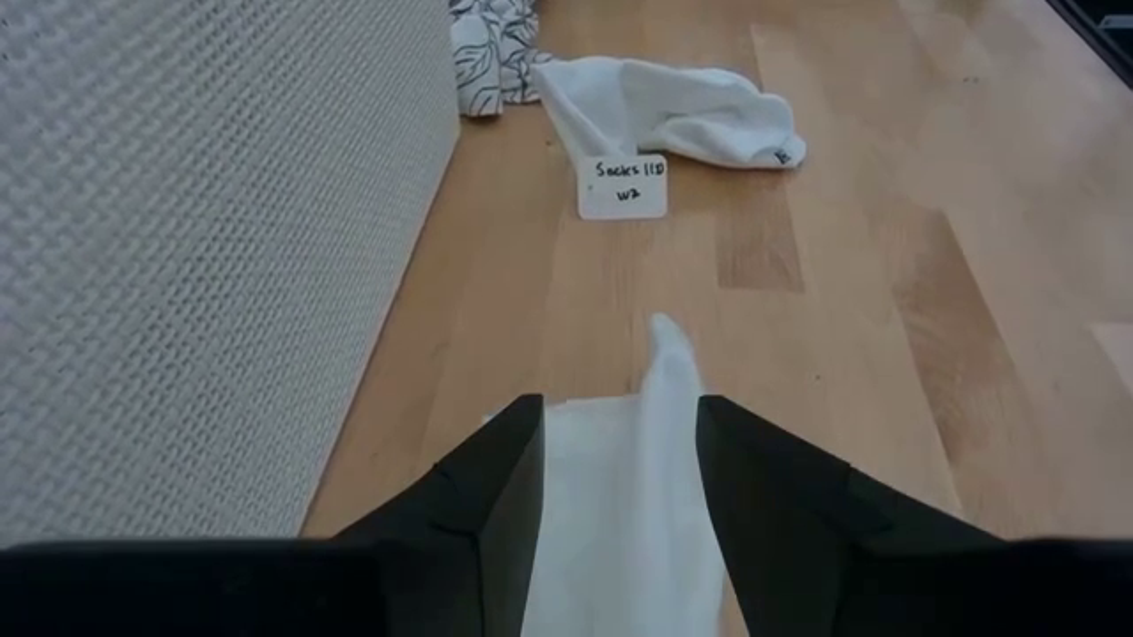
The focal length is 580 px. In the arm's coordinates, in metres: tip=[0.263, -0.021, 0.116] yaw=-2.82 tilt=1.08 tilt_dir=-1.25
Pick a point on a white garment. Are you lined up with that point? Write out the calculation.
White garment: pixel (627, 574)
Going straight down, the gripper lands at: (604, 586)
Gap right in the picture ≈ 0.008 m
Gap up in the picture ≈ 0.005 m
Picture right, in the arm's axes = (cos(yaw), sin(yaw)) = (cos(-2.82), sin(-2.82)) = (-0.949, -0.316)
Picture up, in the arm's axes = (-sin(yaw), cos(yaw)) = (0.316, -0.949)
Move = gap right × picture right + gap up × picture up = 0.008 × (-0.949, -0.316) + 0.005 × (0.316, -0.949) = (-0.006, -0.007) m
Target = tip + move = (0.263, -0.021) + (-0.006, -0.007) = (0.257, -0.028) m
Length of the move = √((-0.006)² + (-0.007)²) = 0.009 m
Lined up (within 0.02 m)? 0.009 < 0.02, so yes
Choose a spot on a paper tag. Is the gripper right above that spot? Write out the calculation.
Paper tag: pixel (624, 183)
Going straight down, the gripper lands at: (604, 586)
Gap right in the picture ≈ 0.020 m
Gap up in the picture ≈ 0.211 m
Picture right, in the arm's axes = (cos(yaw), sin(yaw)) = (cos(-2.82), sin(-2.82)) = (-0.949, -0.316)
Picture up, in the arm's axes = (-sin(yaw), cos(yaw)) = (0.316, -0.949)
Move = gap right × picture right + gap up × picture up = 0.020 × (-0.949, -0.316) + 0.211 × (0.316, -0.949) = (0.048, -0.207) m
Target = tip + move = (0.263, -0.021) + (0.048, -0.207) = (0.311, -0.228) m
Length of the move = √(0.048² + (-0.207)²) = 0.212 m
Lined up (within 0.02 m)? 0.212 ≥ 0.02, so no
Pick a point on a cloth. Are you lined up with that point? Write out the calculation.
Cloth: pixel (627, 105)
Going straight down, the gripper lands at: (604, 586)
Gap right in the picture ≈ 0.022 m
Gap up in the picture ≈ 0.248 m
Picture right, in the arm's axes = (cos(yaw), sin(yaw)) = (cos(-2.82), sin(-2.82)) = (-0.949, -0.316)
Picture up, in the arm's axes = (-sin(yaw), cos(yaw)) = (0.316, -0.949)
Move = gap right × picture right + gap up × picture up = 0.022 × (-0.949, -0.316) + 0.248 × (0.316, -0.949) = (0.057, -0.242) m
Target = tip + move = (0.263, -0.021) + (0.057, -0.242) = (0.320, -0.263) m
Length of the move = √(0.057² + (-0.242)²) = 0.249 m
Lined up (within 0.02 m)? 0.249 ≥ 0.02, so no
